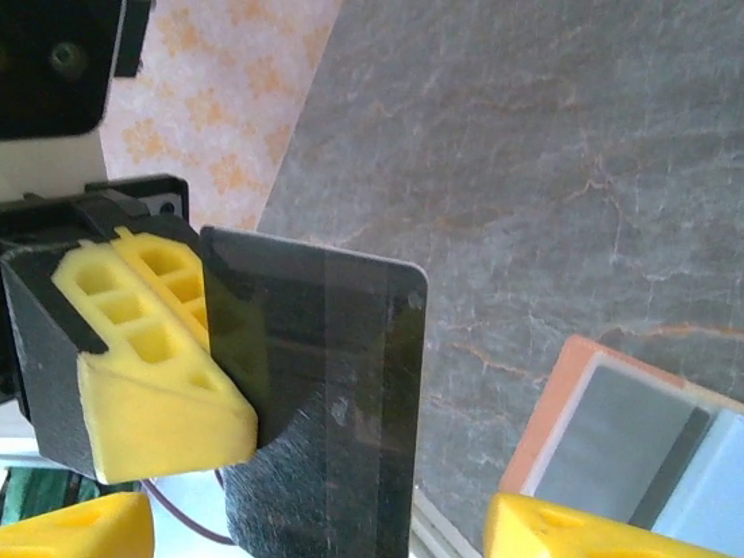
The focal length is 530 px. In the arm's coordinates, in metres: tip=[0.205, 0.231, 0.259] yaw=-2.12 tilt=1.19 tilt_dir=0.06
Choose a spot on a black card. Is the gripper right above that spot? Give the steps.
Black card: pixel (332, 406)
Spot straight below the gripper: (369, 520)
Error right in the image ≈ 0.004 m
Error up in the image ≈ 0.020 m
Image right, in the arm's axes = (cos(yaw), sin(yaw)) = (cos(-2.12), sin(-2.12)) = (-0.522, -0.853)
Image up, in the arm's axes = (-sin(yaw), cos(yaw)) = (0.853, -0.522)
Move = error right × image right + error up × image up = 0.004 × (-0.522, -0.853) + 0.020 × (0.853, -0.522) = (0.015, -0.014) m
Goal = tip + move = (0.205, 0.231) + (0.015, -0.014) = (0.220, 0.217) m
Distance to move = √(0.015² + (-0.014)²) = 0.021 m
Lined up (within 0.02 m)? 0.021 ≥ 0.02, so no
